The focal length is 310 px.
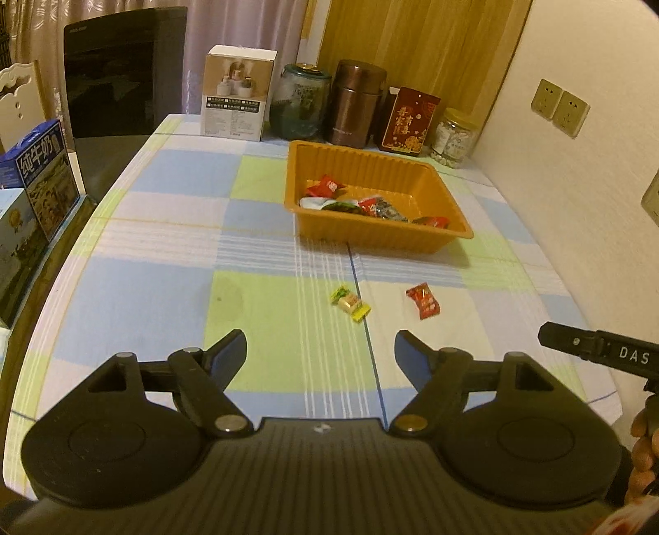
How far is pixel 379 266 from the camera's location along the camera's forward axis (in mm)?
419

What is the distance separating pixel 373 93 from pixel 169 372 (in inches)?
25.85

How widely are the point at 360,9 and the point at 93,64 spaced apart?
2.321 ft

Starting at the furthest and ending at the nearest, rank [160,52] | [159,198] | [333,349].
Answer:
[160,52], [159,198], [333,349]

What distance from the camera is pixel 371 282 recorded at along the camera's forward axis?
39.4 cm

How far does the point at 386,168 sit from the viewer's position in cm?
53.6

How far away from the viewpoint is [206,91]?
1.674 ft

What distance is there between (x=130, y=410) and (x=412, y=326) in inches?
13.42

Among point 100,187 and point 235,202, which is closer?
point 235,202

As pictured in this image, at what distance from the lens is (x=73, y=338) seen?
239mm

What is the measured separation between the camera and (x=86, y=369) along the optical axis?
0.224m

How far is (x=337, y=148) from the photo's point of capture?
514mm

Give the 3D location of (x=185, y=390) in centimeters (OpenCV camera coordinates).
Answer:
(-3.6, 3.5, 7.1)

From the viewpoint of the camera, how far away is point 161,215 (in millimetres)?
395

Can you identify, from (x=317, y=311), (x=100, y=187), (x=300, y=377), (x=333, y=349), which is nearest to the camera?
(x=300, y=377)

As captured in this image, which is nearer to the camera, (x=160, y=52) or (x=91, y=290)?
(x=91, y=290)

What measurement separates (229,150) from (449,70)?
1.897 feet

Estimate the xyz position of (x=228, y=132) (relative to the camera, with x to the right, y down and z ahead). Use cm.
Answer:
(-19.3, -26.5, 58.2)

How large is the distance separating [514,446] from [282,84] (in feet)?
2.173

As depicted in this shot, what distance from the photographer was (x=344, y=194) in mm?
526

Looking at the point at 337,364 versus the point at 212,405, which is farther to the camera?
the point at 337,364

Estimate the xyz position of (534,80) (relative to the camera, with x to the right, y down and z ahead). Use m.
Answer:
(0.532, -0.449, 0.529)

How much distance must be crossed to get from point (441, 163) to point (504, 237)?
0.903ft
